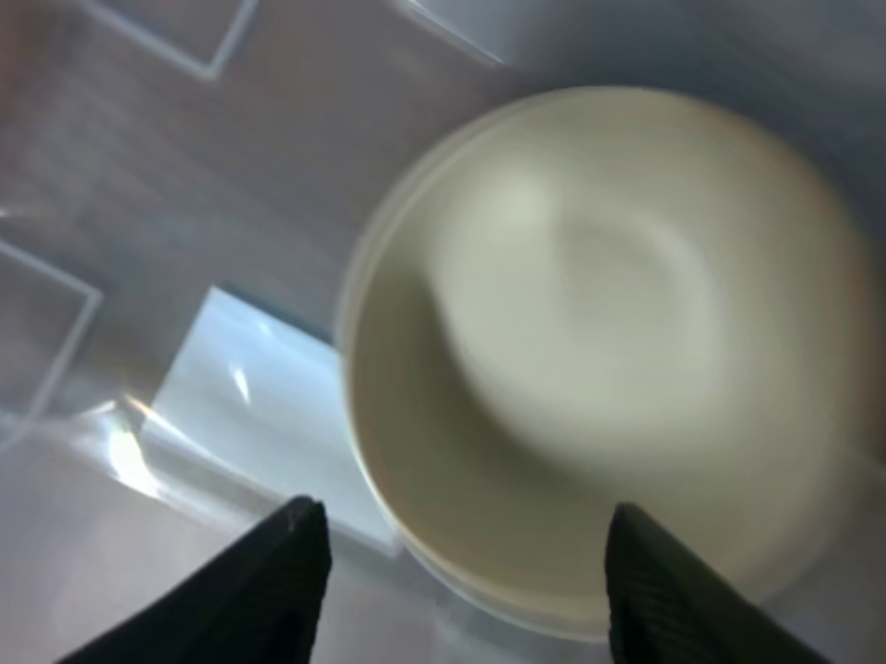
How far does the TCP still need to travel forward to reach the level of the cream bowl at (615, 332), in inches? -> 5.4 in.
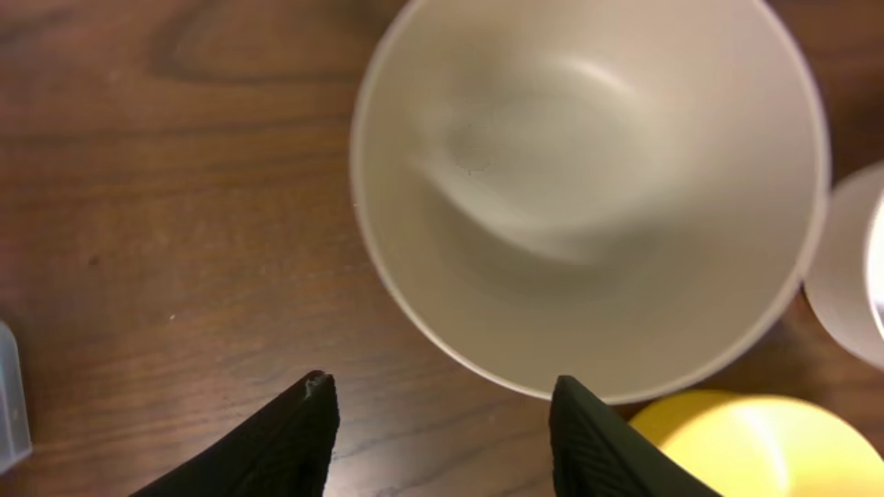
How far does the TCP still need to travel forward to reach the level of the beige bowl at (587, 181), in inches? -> 5.7 in.
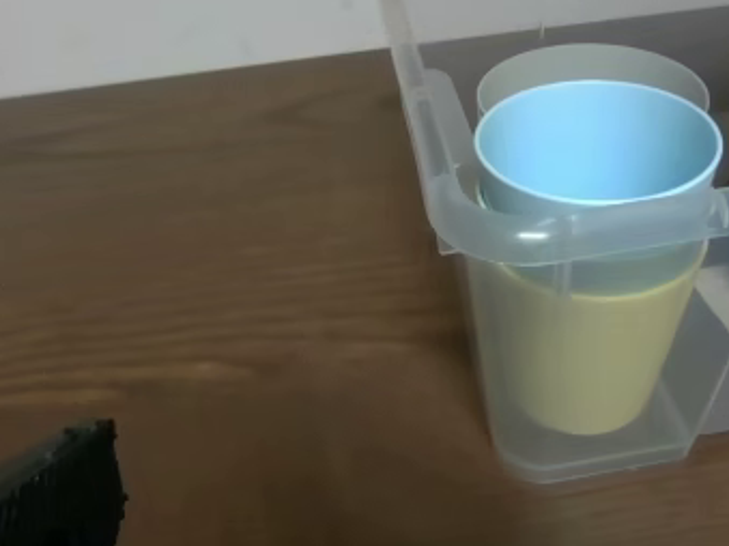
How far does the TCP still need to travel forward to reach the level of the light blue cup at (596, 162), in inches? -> 6.6 in.
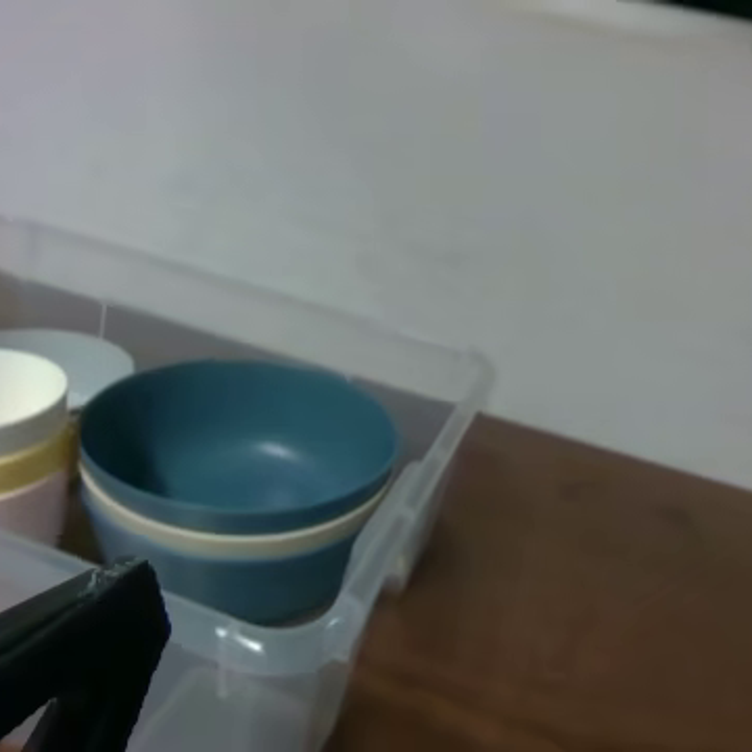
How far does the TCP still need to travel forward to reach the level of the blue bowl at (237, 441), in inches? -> 12.1 in.
